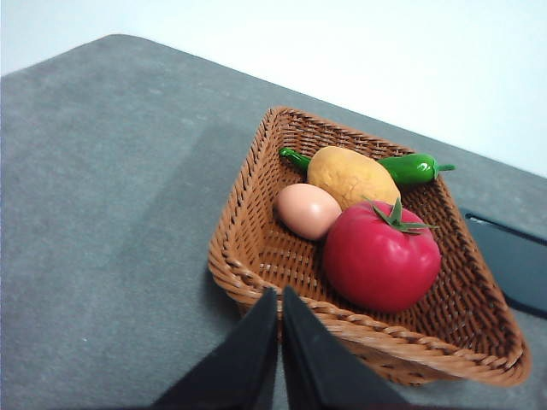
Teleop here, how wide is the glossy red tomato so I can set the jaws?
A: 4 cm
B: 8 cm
B
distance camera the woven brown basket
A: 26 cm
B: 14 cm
A
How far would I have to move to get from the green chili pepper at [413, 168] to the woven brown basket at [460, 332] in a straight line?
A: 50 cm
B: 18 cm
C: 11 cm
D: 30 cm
B
